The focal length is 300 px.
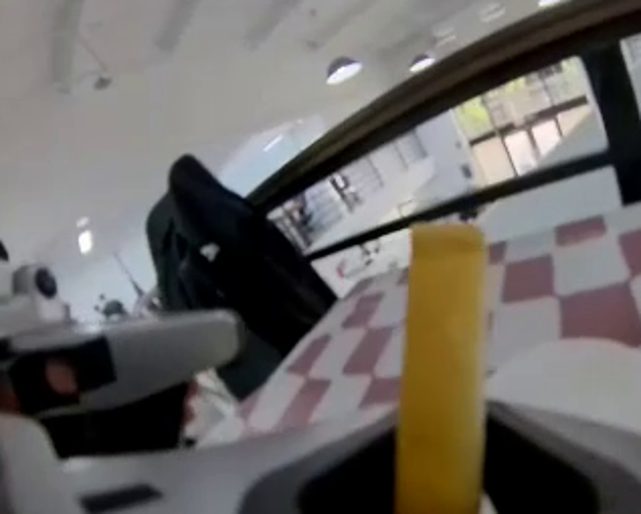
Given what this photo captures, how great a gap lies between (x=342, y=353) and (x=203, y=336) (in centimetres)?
29.8

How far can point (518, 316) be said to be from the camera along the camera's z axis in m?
0.246

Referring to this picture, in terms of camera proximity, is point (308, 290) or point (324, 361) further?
point (308, 290)

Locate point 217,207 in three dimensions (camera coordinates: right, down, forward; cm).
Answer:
(-18.9, -8.8, 58.4)

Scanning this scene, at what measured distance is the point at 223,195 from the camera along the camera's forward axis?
2.011 ft

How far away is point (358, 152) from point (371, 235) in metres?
0.214

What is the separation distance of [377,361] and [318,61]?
5.973m

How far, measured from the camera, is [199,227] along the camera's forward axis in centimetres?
57.5

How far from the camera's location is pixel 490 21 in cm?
430.1

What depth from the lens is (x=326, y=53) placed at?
16.743ft

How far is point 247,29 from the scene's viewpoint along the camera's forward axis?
4.060 meters

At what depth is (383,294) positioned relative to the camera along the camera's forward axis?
1.604ft

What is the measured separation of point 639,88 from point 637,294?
1841 mm

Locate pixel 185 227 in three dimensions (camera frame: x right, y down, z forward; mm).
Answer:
(-246, -51, 578)

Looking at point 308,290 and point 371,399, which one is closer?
point 371,399

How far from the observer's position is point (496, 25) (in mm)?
4305

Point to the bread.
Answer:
(447, 415)

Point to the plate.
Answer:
[593, 391]

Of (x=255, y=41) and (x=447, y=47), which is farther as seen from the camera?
(x=447, y=47)
